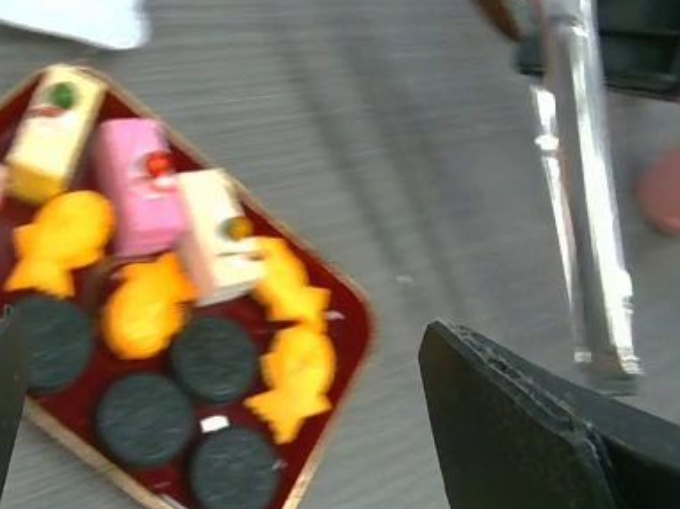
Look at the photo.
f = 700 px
Which way, right or left, should the black round pastry at x=145, y=415 be shifted to be centred horizontally in the image?
Answer:
Right
How should the pink pastry at x=132, y=161 be displaced, using the camera's left/right, up/down and forward/back directions, so that it sits where the dark red tray at x=61, y=413 is? Answer in millimeters. Roughly is fine.
Answer:
28mm left, 120mm down, 32mm back
relative to the pink pastry at x=132, y=161, is the black round pastry at x=145, y=415 down or up in the photo
Answer:
Down
